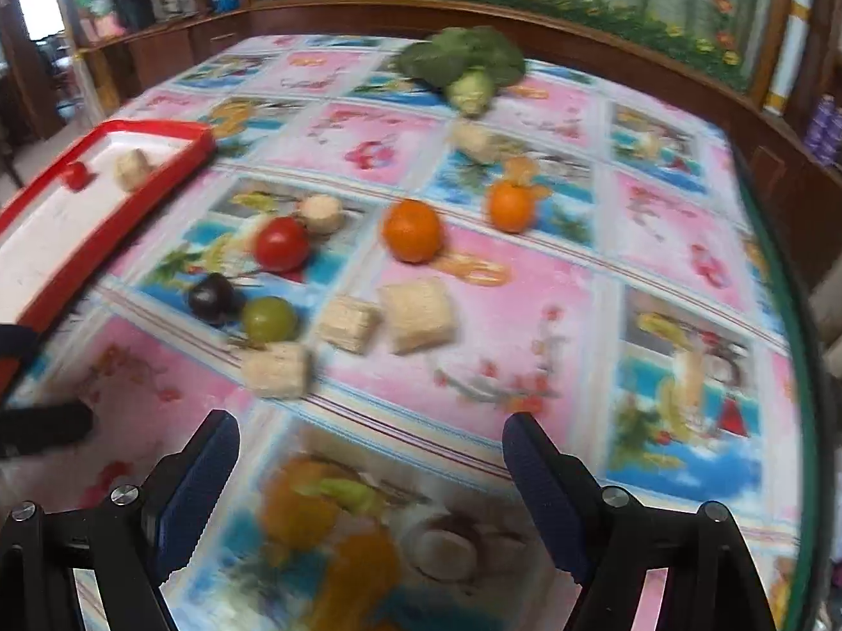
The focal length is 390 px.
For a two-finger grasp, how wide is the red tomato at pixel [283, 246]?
The red tomato at pixel [283, 246] measures 3.2 cm across.
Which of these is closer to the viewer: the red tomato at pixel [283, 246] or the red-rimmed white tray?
Between the red tomato at pixel [283, 246] and the red-rimmed white tray, the lens is nearest to the red tomato.
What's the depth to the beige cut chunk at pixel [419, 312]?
The z-distance from the camera to the beige cut chunk at pixel [419, 312] is 17.2 cm.
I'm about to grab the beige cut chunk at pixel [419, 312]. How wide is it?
The breadth of the beige cut chunk at pixel [419, 312] is about 3.1 cm.
